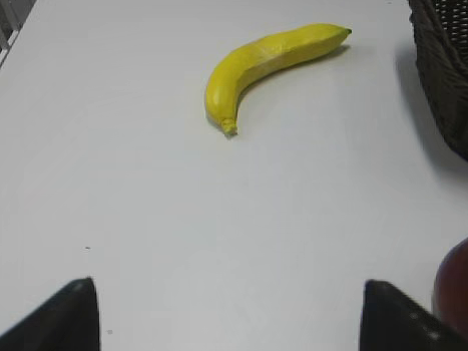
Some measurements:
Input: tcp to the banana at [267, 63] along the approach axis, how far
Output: Around 40.1 centimeters.
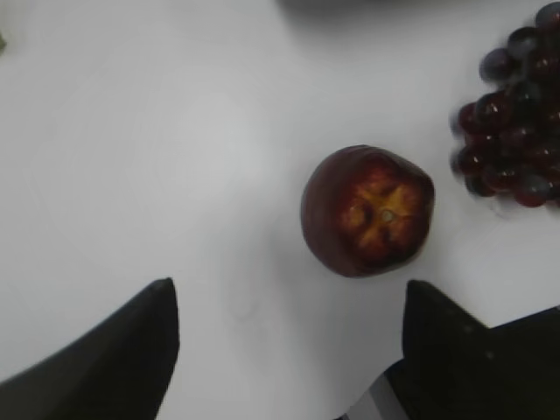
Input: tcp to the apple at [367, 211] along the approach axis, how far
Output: Around 9.1 centimeters.
